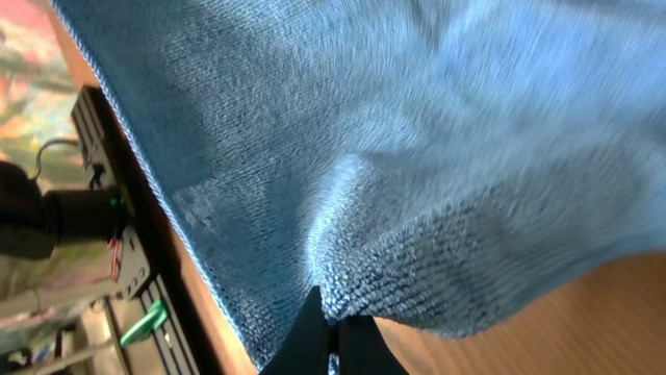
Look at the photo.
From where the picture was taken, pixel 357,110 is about 18 centimetres away.
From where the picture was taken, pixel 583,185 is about 13 centimetres away.
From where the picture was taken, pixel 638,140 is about 13 centimetres away.
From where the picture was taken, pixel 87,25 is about 16 centimetres away.
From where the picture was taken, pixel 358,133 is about 17 centimetres away.
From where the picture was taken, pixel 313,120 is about 18 centimetres away.
